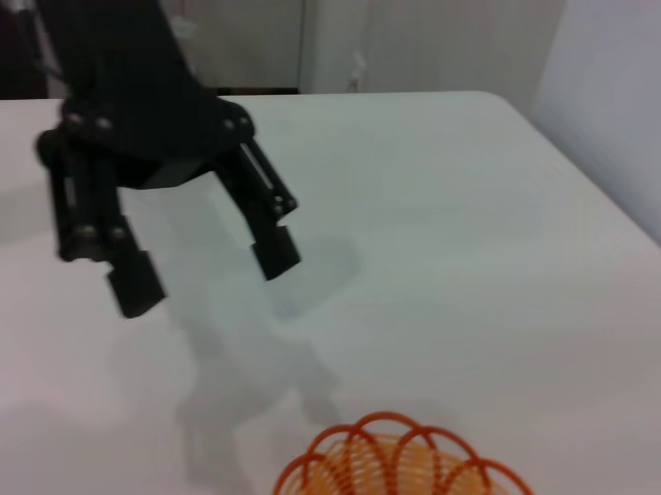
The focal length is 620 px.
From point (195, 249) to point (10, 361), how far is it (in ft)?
0.47

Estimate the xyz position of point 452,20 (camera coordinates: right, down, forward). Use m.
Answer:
(0.199, -0.397, 1.090)

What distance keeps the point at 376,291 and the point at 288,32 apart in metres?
1.50

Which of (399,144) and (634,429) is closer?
(634,429)

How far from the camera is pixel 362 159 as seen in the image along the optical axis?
1.939 feet

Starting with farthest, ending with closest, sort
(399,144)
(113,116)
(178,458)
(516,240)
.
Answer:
1. (399,144)
2. (516,240)
3. (178,458)
4. (113,116)

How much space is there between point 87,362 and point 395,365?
7.35 inches

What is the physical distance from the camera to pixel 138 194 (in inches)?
19.77

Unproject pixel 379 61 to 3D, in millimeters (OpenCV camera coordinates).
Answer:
(95, -426, 1420)

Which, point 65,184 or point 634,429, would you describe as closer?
point 65,184

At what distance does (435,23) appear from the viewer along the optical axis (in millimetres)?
1151

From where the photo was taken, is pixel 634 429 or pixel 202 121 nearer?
pixel 202 121

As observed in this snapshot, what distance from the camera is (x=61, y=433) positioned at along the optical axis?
1.094 ft

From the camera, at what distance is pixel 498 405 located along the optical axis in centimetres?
39.0

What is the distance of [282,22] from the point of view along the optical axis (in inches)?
69.35

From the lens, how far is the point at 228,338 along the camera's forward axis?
1.310 feet

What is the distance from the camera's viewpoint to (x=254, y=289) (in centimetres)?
43.7

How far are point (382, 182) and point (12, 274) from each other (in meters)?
0.30

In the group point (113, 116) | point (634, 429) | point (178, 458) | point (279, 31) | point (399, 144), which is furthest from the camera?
point (279, 31)

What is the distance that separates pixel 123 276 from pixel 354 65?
4.715ft

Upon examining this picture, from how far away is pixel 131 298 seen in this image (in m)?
0.22

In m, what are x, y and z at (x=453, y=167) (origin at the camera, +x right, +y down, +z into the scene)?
(0.112, -0.079, 0.603)

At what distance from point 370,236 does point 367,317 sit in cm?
9.1
